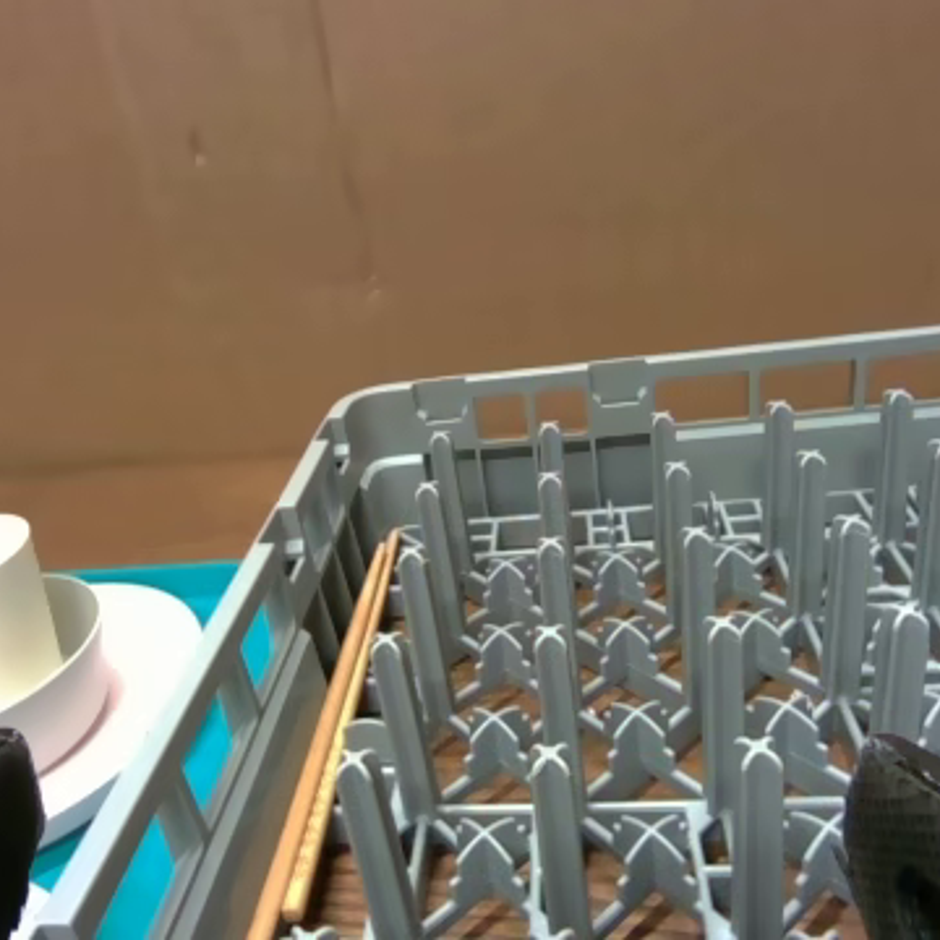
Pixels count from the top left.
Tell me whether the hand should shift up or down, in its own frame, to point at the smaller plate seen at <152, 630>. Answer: Down.
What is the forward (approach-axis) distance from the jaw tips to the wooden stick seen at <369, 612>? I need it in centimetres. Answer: 26.6 centimetres.
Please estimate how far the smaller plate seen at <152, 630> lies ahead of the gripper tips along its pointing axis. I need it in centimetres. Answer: 28.0 centimetres.
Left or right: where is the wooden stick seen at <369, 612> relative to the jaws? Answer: Left.
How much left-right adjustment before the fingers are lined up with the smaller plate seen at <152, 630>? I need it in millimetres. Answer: Left: 146 millimetres.
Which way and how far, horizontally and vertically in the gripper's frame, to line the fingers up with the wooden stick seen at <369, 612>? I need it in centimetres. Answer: Left: 3.5 centimetres and down: 15.9 centimetres.
